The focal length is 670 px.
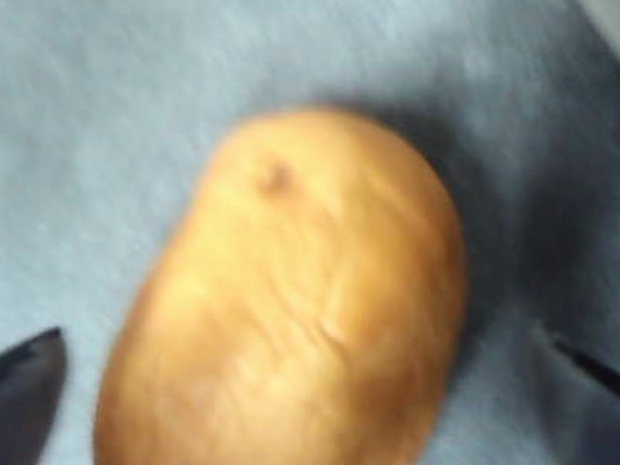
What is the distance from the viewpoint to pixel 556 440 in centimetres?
12.4

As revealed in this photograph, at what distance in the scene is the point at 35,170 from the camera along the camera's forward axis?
0.162 meters

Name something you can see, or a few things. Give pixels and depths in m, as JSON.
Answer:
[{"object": "potato", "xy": [285, 338], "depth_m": 0.101}]

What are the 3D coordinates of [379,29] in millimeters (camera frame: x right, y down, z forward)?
(15, -45, 150)

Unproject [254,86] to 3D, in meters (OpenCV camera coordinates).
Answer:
(-0.013, -0.034, 0.154)

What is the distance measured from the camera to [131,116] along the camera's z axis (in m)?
0.158

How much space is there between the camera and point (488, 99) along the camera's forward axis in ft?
0.480

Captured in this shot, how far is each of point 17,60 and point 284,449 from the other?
11.7 centimetres

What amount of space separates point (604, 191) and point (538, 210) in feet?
0.046

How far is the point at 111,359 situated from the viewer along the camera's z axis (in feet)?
0.379

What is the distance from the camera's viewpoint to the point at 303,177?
0.111 m

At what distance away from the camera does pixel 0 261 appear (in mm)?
163

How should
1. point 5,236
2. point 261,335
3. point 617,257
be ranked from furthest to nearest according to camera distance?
point 5,236
point 617,257
point 261,335

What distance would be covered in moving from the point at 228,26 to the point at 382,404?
0.311 feet

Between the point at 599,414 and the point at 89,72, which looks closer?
the point at 599,414

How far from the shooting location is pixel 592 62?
0.143 metres

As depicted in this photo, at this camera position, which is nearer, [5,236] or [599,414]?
[599,414]

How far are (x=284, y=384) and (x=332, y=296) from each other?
1.5cm
